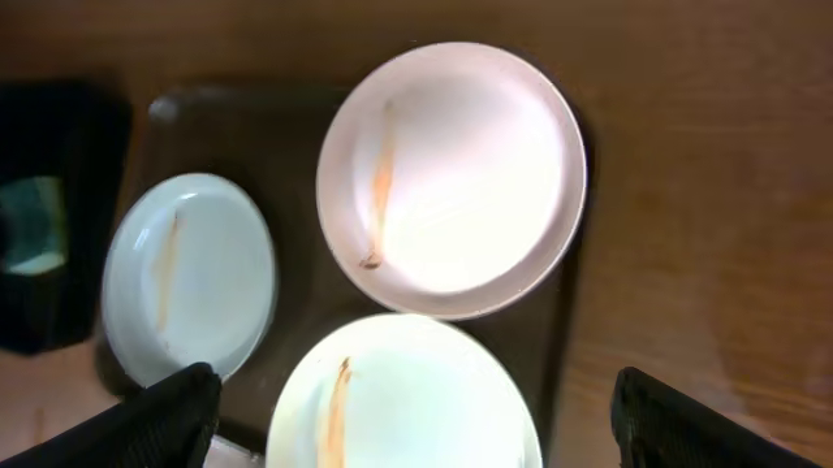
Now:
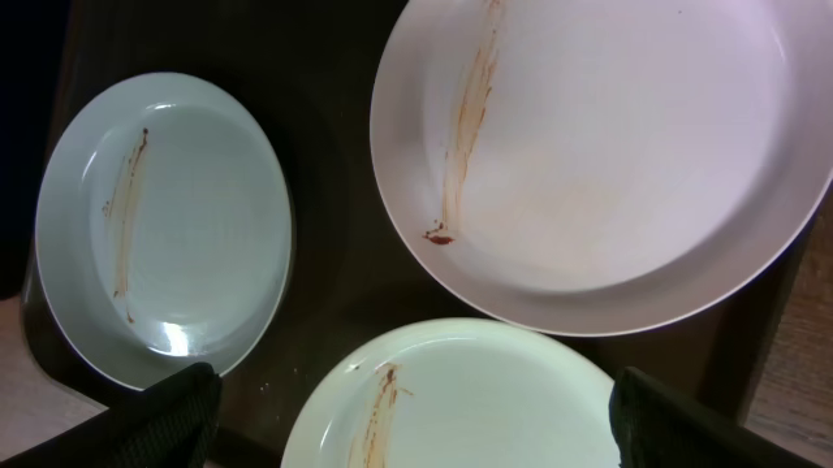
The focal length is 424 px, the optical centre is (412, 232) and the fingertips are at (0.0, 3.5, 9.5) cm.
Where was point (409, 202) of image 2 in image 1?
[348, 241]
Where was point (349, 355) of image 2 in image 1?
[314, 348]
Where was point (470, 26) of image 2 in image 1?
[377, 129]
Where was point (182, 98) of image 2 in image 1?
[203, 189]
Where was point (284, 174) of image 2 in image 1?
[269, 236]
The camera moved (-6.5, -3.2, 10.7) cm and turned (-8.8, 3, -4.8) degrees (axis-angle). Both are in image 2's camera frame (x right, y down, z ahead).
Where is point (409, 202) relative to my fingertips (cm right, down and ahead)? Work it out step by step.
Same point in image 1: (348, 241)
Lens distortion: small
Without the rotation = (348, 241) rotated by (8.8, -3, 4.8) degrees = (327, 169)
Shift in x = 327 − 409 = -82 px
Pixels from centre = 327 − 412 = -85 px
Depth = (focal length × move right − pixels from centre × move ahead) ÷ shift = (424 × (-6.5) − (-85) × 10.7) ÷ (-82) = (-2756 − (-909.5)) ÷ (-82) = -1846.5 ÷ (-82) = 22.5 cm
Right of the camera = (x − centre x) × depth ÷ focal length = (409 − 412) × 22.5 ÷ 424 = -0.2 cm
Down from the camera = (y − centre y) × depth ÷ focal length = (202 − 232) × 22.5 ÷ 424 = -1.6 cm
Offset = (right, down, depth) − fingertips = (-0.2, -1.6, 22.5) − (0.0, 3.5, 9.5) = (-0.2, -5.1, 13.0) cm
Between the fingers? no
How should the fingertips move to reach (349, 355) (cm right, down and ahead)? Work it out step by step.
Same point in image 1: (314, 348)
Lens distortion: small
Without the rotation = (314, 348) rotated by (8.8, -3, 4.8) degrees = (287, 272)
Shift in y = 272 − 355 = -83 px
Pixels from centre = 272 − 232 = 40 px
Depth = (focal length × move down − pixels from centre × move ahead) ÷ shift = (424 × (-3.2) − 40 × 10.7) ÷ (-83) = (-1356.8 − 428) ÷ (-83) = -1784.8 ÷ (-83) = 21.5 cm
Right of the camera = (x − centre x) × depth ÷ focal length = (349 − 412) × 21.5 ÷ 424 = -3.2 cm
Down from the camera = (y − centre y) × depth ÷ focal length = (355 − 232) × 21.5 ÷ 424 = 6.2 cm
Offset = (right, down, depth) − fingertips = (-3.2, 6.2, 21.5) − (0.0, 3.5, 9.5) = (-3.2, 2.7, 12.0) cm
Between the fingers? no
